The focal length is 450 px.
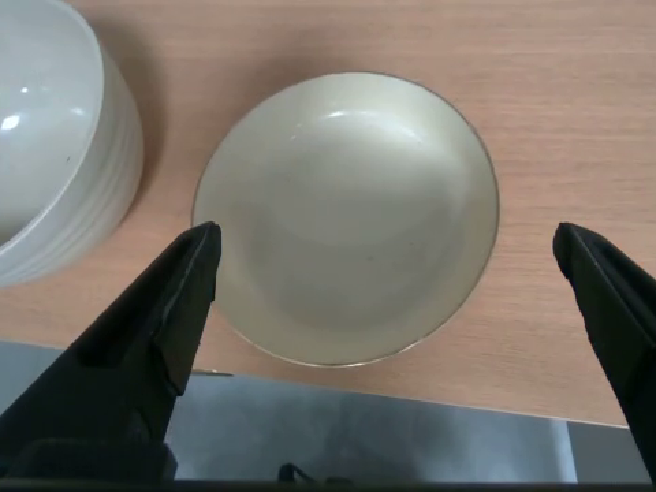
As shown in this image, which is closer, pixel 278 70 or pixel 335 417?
pixel 278 70

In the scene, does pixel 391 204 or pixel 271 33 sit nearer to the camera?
pixel 391 204

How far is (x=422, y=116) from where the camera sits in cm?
24.0

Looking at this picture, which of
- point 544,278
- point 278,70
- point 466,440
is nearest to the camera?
point 544,278

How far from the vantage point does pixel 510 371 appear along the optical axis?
209 millimetres

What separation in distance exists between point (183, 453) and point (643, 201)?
1.03m

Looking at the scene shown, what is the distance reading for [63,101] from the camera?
28.9cm

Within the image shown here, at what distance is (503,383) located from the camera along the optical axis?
0.21 meters

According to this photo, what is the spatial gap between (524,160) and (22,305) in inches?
12.61

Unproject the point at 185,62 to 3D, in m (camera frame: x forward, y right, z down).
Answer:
(0.342, -0.106, -0.138)

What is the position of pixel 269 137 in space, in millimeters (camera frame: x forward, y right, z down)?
(256, -32, -61)

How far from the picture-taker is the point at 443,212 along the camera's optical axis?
9.03 inches

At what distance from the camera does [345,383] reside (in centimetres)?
22.2

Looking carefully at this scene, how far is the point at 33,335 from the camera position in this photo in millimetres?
284

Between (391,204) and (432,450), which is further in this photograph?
(432,450)

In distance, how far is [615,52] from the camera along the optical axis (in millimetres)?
259

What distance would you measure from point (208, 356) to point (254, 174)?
0.10 m

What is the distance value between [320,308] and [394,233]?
5.7cm

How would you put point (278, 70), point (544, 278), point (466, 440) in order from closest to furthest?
point (544, 278)
point (278, 70)
point (466, 440)

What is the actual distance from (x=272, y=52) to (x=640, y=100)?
241 millimetres

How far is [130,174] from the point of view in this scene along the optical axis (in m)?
0.25

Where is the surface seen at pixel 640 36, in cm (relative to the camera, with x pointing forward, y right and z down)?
(26.0, 19.2, -12.9)

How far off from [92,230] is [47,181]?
7.3cm
